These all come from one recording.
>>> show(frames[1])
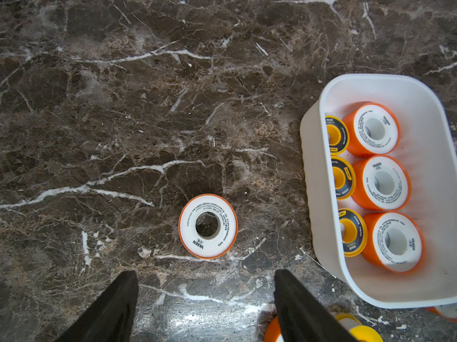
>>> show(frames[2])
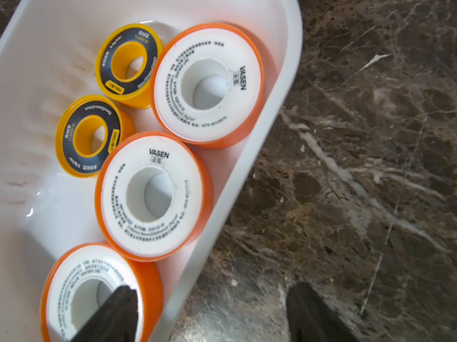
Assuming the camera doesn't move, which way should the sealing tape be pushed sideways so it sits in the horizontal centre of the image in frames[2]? right
